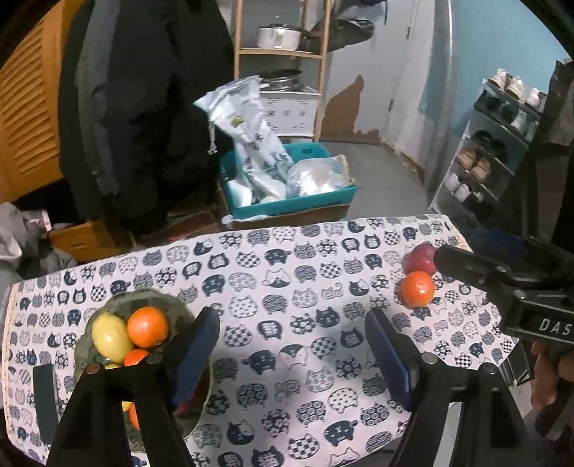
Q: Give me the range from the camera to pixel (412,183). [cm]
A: 143.9 centimetres
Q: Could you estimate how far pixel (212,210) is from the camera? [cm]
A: 77.4 centimetres
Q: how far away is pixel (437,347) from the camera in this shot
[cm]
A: 31.0 centimetres
